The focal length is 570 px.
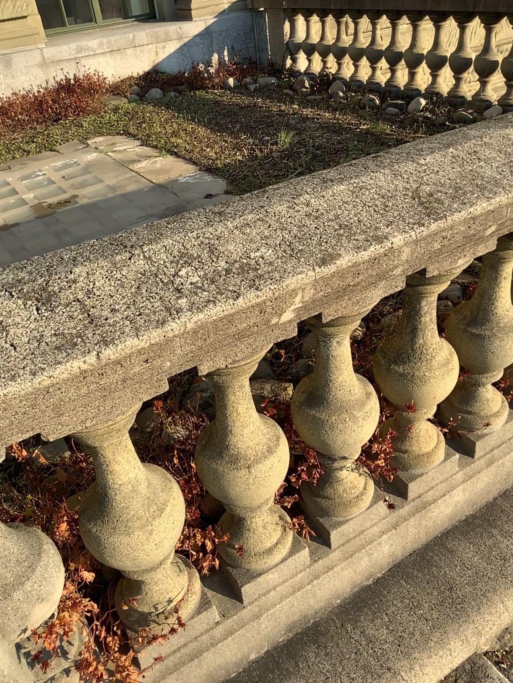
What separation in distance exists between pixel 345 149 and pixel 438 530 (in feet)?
9.53

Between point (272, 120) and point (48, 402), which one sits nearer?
point (48, 402)

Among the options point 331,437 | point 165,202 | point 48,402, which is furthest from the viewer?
point 165,202

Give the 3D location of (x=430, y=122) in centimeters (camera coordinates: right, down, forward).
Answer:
(138, -167, 448)

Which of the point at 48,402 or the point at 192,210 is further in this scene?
the point at 192,210

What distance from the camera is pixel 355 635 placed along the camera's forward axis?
1434 mm

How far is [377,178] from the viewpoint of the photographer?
105cm

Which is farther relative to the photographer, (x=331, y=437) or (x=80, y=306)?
(x=331, y=437)

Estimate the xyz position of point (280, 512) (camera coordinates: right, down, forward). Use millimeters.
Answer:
(61, 431, 1370)

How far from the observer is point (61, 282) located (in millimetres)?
826

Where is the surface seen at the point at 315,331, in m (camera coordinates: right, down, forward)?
(0.12, -0.01, 1.18)

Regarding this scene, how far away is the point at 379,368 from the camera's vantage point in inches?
55.7

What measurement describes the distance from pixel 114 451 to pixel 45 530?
29cm

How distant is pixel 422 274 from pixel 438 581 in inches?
34.2

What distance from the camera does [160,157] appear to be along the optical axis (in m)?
4.23

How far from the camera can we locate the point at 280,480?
1236mm

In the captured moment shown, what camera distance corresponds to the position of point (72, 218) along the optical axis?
327 cm

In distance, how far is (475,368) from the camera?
1509 millimetres

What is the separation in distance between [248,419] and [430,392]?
487 millimetres

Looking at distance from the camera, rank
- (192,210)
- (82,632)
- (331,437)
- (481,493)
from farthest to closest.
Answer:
1. (481,493)
2. (331,437)
3. (82,632)
4. (192,210)

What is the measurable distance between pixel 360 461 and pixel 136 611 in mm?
617

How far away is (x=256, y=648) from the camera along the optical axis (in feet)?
4.52

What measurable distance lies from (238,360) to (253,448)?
239 mm
